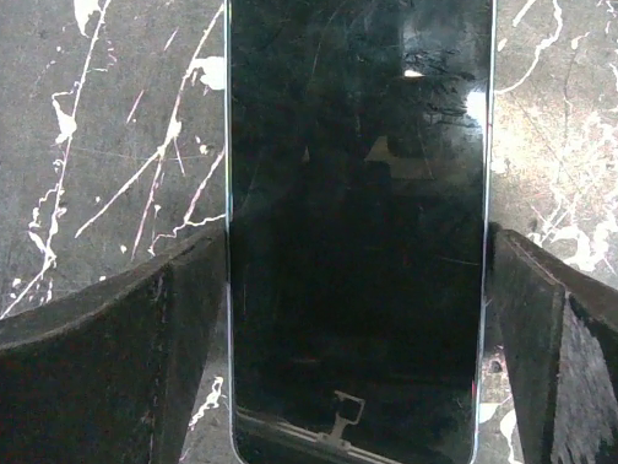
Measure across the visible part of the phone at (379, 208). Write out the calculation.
True span ≈ 7.1 cm
Endpoints: (226, 208), (486, 208)
Span in pixels = 486 − 226 = 260 px
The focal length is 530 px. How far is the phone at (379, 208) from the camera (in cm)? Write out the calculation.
Distance from the camera = focal length × true span / span in pixels = 530 × 7.1 / 260 = 14.5 cm
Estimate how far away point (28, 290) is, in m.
0.154
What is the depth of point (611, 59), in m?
0.148
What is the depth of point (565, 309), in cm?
9.0
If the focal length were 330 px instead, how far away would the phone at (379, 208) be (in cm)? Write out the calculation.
Distance from the camera = focal length × true span / span in pixels = 330 × 7.1 / 260 = 9.0 cm
